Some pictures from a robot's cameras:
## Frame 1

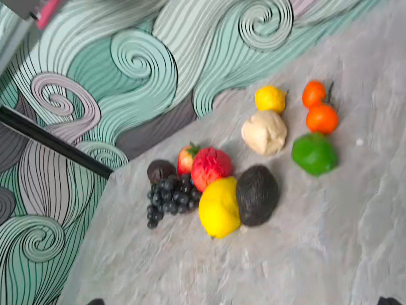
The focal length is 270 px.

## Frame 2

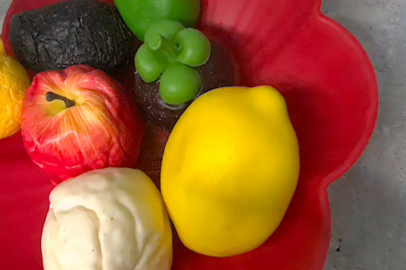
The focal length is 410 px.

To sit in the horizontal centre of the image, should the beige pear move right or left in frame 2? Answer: right
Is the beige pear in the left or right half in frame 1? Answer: right
